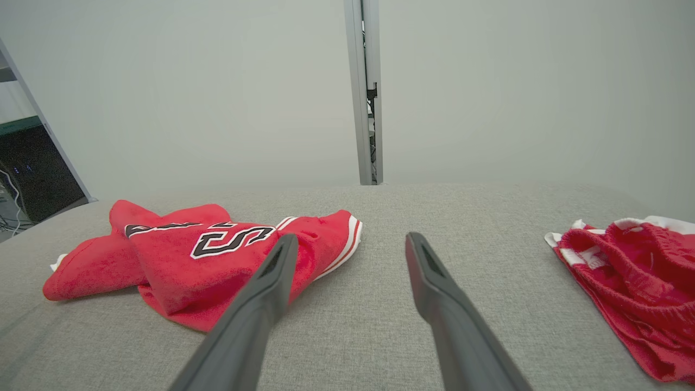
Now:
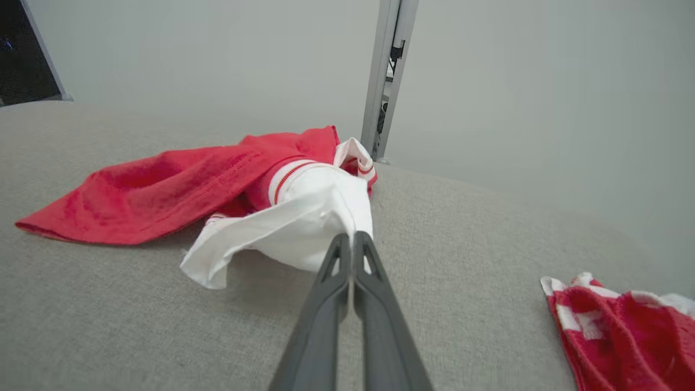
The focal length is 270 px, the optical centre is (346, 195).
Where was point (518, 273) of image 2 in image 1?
[525, 237]
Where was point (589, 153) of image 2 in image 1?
[562, 132]
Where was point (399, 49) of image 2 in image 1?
[373, 90]
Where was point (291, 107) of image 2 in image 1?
[294, 160]
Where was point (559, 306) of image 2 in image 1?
[562, 249]
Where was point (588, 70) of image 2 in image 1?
[536, 65]
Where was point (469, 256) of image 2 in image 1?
[481, 234]
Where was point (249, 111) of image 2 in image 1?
[257, 172]
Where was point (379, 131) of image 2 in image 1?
[372, 161]
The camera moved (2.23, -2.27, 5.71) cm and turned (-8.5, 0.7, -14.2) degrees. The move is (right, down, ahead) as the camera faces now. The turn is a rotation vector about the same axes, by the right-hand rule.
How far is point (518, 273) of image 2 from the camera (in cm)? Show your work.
In image 1: (525, 237)
Lens distortion: small
Corrected for the turn = (525, 237) rotated by (8.5, -0.7, 14.2) degrees = (506, 238)
Shift in y = 238 - 273 = -35 px
Pixels from centre = 238 - 195 = 43 px
Depth = (focal length · move down - pixels from centre · move ahead) / shift = (270 · (-2.27) - 43 · 5.71) / (-35) = (-612.9 - 245.53) / (-35) = -858.43 / (-35) = 24.5 cm
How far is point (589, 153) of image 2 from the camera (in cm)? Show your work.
In image 1: (562, 132)
Lens distortion: too large to triangulate
Depth by eye ≈ 56.3 cm
